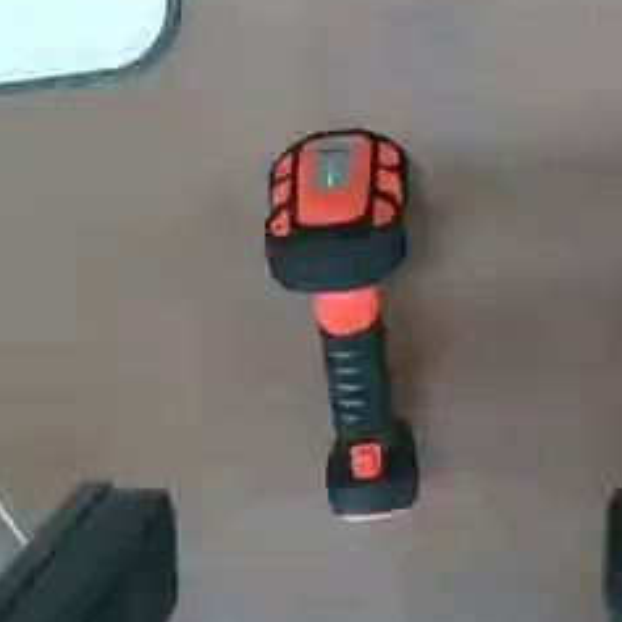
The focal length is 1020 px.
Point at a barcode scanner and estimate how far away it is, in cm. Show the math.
Position in the image: (339, 185)
Endpoints: (334, 133), (347, 518)
Size in the image = √((347 - 334)² + (518 - 133)²) = 385 px
True size ≈ 20.5 cm
Distance from the camera = focal length · true size / size in the image = 1020 · 20.5 / 385 = 54.3 cm
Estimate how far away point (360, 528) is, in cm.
59.9
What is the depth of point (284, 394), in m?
0.588
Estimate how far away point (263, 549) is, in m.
0.603
